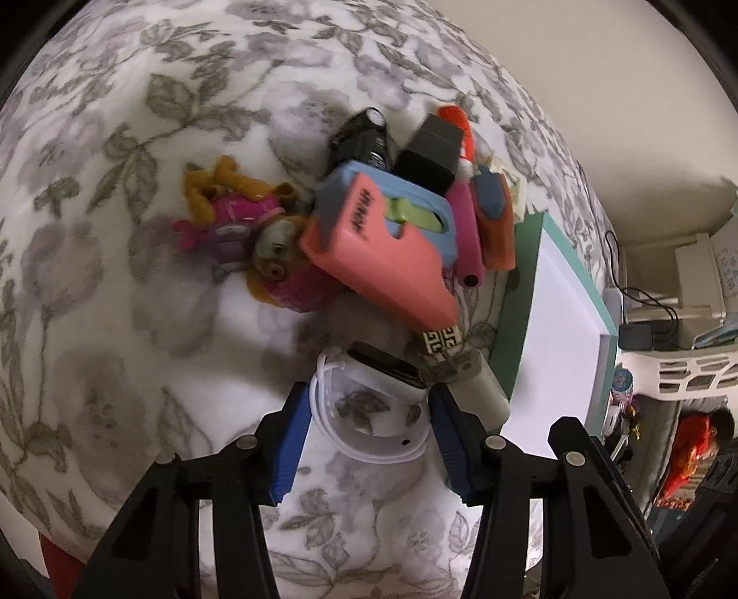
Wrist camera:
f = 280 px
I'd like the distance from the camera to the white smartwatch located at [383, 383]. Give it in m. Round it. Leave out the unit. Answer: 0.11
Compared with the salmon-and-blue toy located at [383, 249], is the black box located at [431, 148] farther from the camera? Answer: Yes
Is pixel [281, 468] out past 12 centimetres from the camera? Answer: No
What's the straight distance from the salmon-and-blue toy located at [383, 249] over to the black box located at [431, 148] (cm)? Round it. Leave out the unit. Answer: 8
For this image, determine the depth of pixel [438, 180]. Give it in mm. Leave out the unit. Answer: 127
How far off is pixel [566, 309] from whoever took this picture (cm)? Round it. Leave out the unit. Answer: 26
